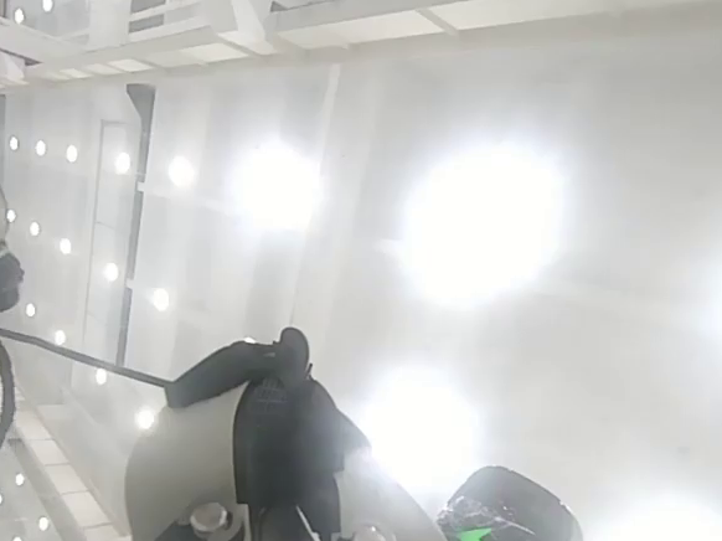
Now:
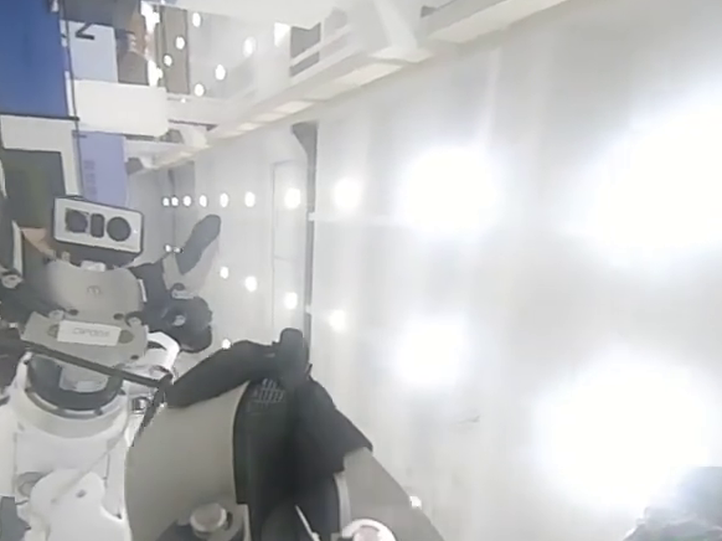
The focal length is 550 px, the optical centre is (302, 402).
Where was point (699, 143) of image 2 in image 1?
[490, 191]
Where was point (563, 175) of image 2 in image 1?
[384, 196]
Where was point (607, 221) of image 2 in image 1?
[415, 245]
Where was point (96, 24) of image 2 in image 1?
out of view
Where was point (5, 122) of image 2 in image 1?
out of view
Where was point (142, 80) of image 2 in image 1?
out of view
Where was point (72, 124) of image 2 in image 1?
out of view
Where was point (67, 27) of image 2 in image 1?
out of view
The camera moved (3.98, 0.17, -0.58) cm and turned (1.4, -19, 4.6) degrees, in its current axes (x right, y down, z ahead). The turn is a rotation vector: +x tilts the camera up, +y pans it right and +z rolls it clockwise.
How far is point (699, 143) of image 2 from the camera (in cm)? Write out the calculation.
Same point in image 1: (490, 191)
Lens distortion: small
Corrected for the turn = (490, 191) rotated by (-1.4, 19, -4.6) degrees = (704, 143)
Disparity in x = 704 - 699 = 5 px, too small to triangulate
Depth ≈ 333.7 cm
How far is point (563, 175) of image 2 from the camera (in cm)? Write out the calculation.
Same point in image 1: (384, 196)
Lens distortion: small
Corrected for the turn = (384, 196) rotated by (-1.4, 19, -4.6) degrees = (567, 176)
Disparity in x = 567 - 563 = 4 px, too small to triangulate
Depth ≈ 419.0 cm
